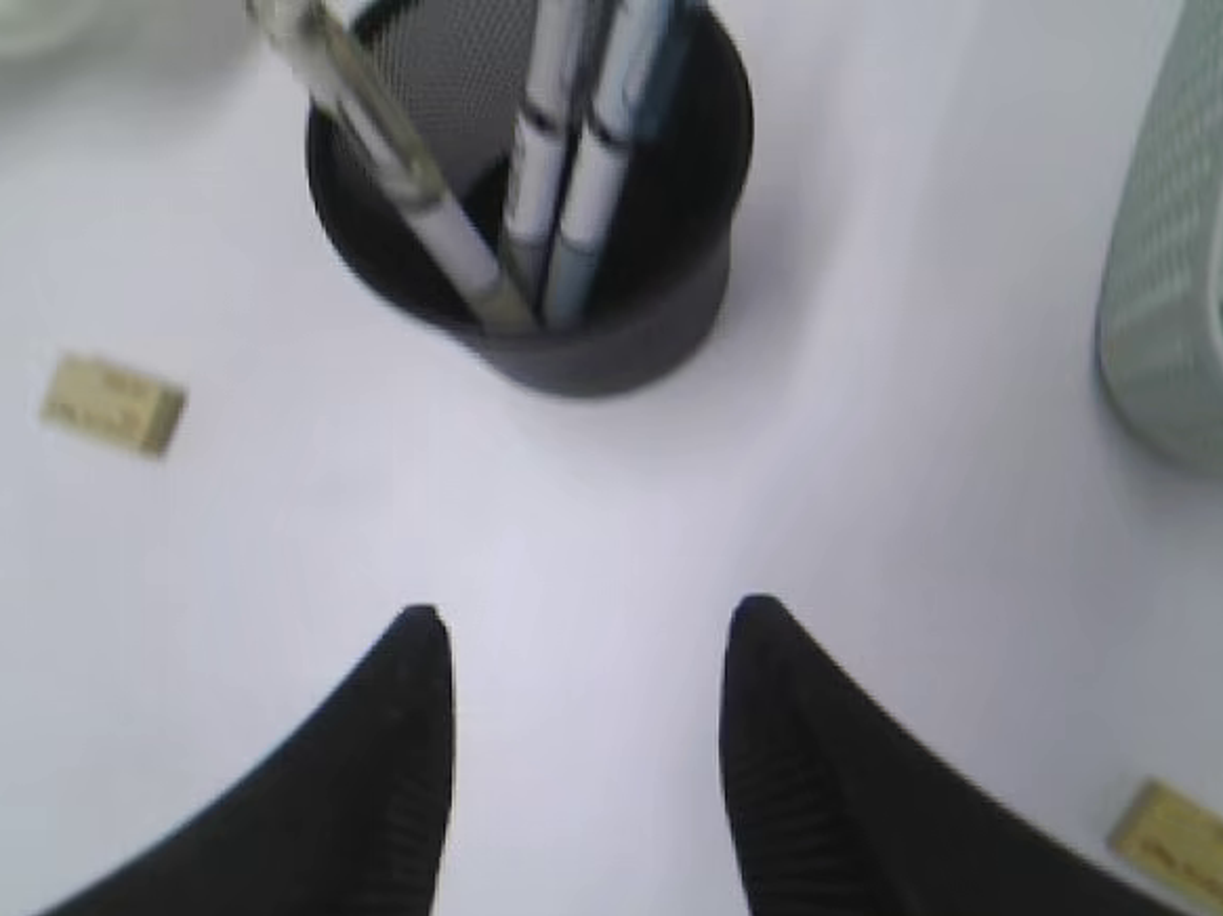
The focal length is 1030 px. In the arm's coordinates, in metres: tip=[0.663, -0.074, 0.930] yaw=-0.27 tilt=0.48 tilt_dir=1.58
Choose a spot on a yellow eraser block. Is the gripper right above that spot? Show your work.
Yellow eraser block: pixel (1167, 835)
Where the gripper would land: (660, 582)
Gap right in the image ~ 0.119 m
Gap up in the image ~ -0.057 m
Image right, in the arm's axes = (cos(yaw), sin(yaw)) = (cos(-0.27), sin(-0.27)) = (0.964, -0.267)
Image up, in the arm's axes = (-sin(yaw), cos(yaw)) = (0.267, 0.964)
Move = gap right * image right + gap up * image up = 0.119 * (0.964, -0.267) + (-0.057) * (0.267, 0.964) = (0.099, -0.087) m
New position = tip + move = (0.663, -0.074) + (0.099, -0.087) = (0.762, -0.161) m
Length of the move = sqrt(0.099**2 + (-0.087)**2) = 0.132 m
Lined up (within 0.02 m)? 0.132 >= 0.02, so no
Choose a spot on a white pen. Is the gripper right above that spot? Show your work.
White pen: pixel (326, 57)
Where the gripper would land: (660, 582)
Gap right in the image ~ -0.052 m
Gap up in the image ~ 0.099 m
Image right, in the arm's axes = (cos(yaw), sin(yaw)) = (cos(-0.27), sin(-0.27)) = (0.964, -0.267)
Image up, in the arm's axes = (-sin(yaw), cos(yaw)) = (0.267, 0.964)
Move = gap right * image right + gap up * image up = -0.052 * (0.964, -0.267) + 0.099 * (0.267, 0.964) = (-0.024, 0.109) m
New position = tip + move = (0.663, -0.074) + (-0.024, 0.109) = (0.639, 0.035) m
Length of the move = sqrt((-0.024)**2 + 0.109**2) = 0.112 m
Lined up (within 0.02 m)? 0.112 >= 0.02, so no
